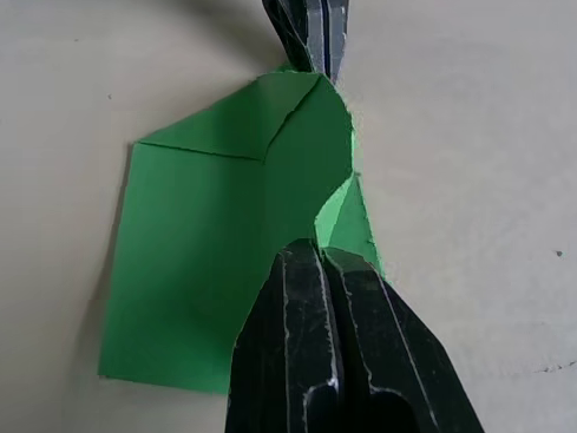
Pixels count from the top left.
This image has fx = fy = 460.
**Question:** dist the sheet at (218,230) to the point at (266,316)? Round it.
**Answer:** around 7cm

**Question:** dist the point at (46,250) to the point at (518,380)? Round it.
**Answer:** around 13cm

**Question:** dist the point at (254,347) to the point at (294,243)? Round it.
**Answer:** around 3cm

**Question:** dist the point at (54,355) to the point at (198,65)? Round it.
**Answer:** around 12cm

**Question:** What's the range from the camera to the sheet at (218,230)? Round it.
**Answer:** around 14cm

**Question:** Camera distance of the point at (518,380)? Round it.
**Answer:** around 12cm

